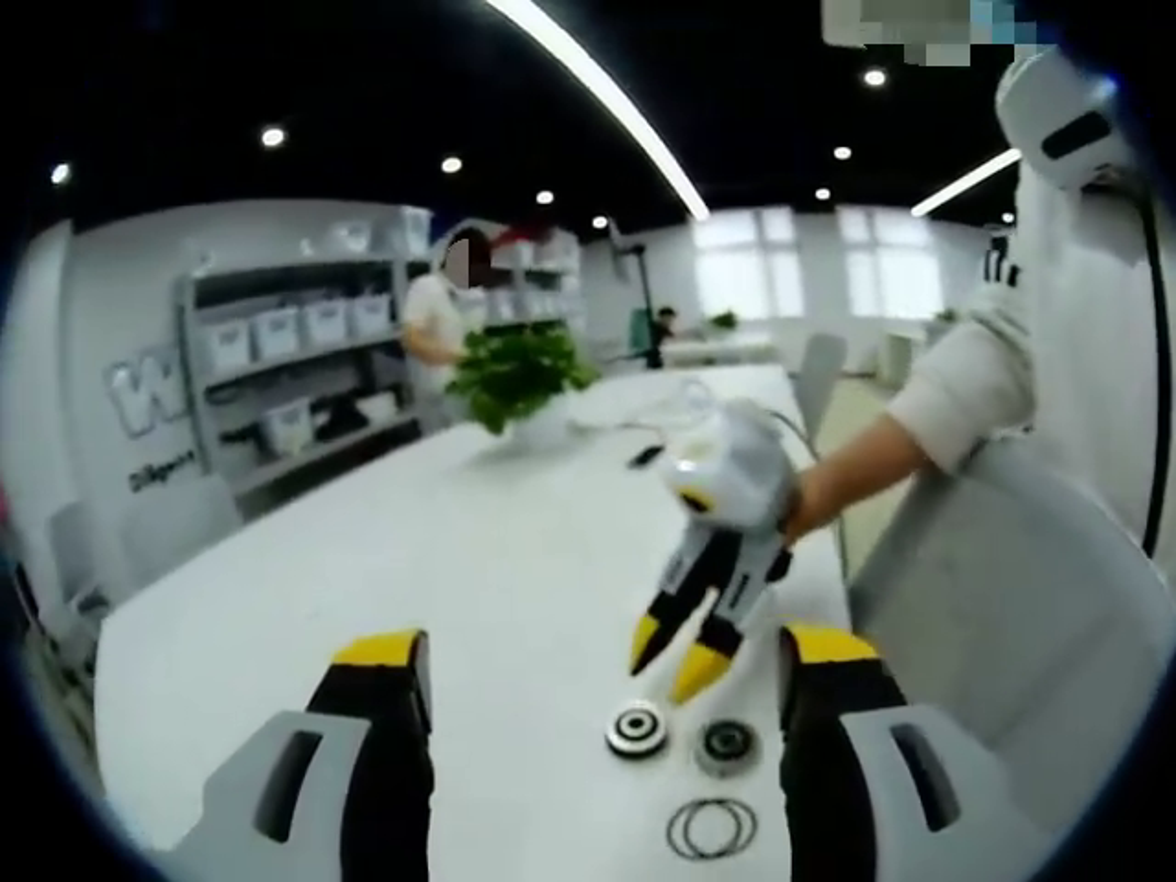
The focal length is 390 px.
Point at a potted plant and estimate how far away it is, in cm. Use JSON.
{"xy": [511, 381], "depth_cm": 81.9}
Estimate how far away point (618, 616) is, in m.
0.36
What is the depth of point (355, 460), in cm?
244.4
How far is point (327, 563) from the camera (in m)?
0.51
